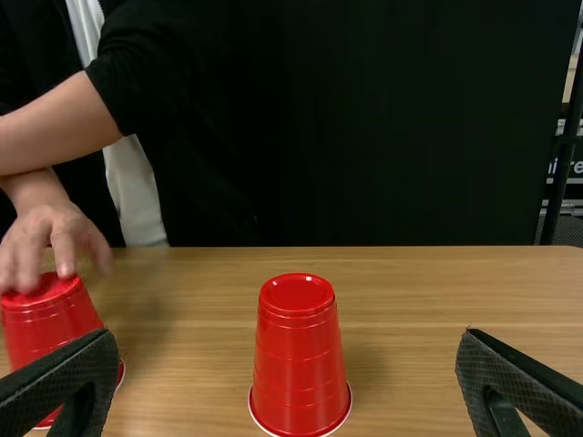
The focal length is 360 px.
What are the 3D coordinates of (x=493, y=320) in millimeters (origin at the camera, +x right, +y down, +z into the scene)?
(252, 123, 425)

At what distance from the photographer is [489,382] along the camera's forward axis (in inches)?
3.12

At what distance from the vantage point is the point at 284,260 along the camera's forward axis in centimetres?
59.9

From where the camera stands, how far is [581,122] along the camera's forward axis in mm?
980

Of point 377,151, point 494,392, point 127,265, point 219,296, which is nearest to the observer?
point 494,392

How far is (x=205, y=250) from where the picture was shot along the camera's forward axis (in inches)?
25.44

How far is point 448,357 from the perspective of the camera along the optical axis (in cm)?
37.0

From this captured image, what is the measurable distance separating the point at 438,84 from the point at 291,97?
1.103 feet

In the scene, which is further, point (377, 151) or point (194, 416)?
point (377, 151)

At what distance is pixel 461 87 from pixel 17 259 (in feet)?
2.813

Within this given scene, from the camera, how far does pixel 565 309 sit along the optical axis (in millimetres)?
440

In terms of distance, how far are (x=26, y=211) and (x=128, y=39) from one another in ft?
0.805

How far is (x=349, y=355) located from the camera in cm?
37.9

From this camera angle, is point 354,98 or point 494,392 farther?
point 354,98

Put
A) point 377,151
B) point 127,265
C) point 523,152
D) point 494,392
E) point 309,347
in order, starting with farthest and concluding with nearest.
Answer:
point 523,152 > point 377,151 > point 127,265 > point 309,347 > point 494,392

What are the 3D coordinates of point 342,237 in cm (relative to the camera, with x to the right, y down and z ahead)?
(13.3, 4.0, 82.7)

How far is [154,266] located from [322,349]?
403mm

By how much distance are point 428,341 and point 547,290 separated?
224 millimetres

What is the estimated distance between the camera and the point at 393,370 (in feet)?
1.171

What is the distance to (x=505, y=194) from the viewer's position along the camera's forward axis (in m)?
0.898

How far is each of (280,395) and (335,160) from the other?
22.06 inches

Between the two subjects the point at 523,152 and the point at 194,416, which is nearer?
the point at 194,416

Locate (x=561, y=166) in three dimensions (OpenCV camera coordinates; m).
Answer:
(0.811, -0.159, 1.028)
